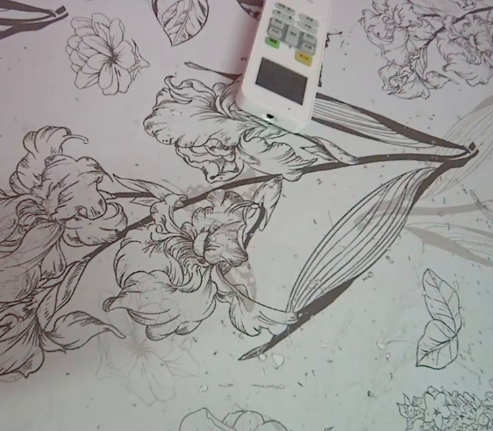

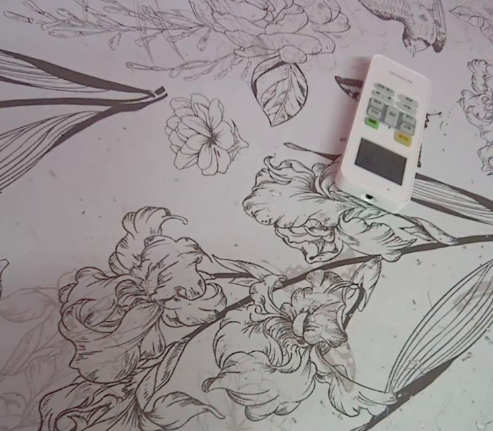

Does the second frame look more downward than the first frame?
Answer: No.
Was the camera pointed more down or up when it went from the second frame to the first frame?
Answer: Down.
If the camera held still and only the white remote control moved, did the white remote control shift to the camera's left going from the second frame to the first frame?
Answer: Yes.
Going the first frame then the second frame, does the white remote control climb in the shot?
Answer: No.
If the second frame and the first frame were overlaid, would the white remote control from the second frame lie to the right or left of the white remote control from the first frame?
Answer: Right.
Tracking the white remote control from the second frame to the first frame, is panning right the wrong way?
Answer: Yes.
